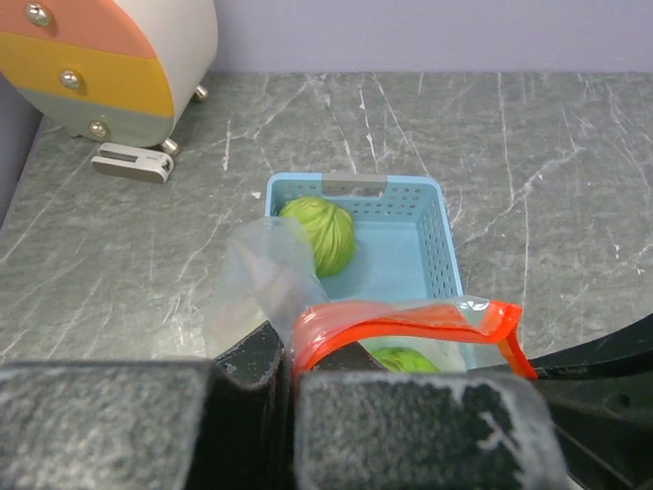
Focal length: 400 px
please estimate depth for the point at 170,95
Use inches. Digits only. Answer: 18.7
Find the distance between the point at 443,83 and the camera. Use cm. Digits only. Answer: 71.5
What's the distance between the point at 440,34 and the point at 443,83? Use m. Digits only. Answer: 0.081
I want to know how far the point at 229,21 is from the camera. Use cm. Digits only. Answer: 61.8
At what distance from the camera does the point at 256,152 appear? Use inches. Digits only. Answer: 23.8
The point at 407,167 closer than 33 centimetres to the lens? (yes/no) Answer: No.
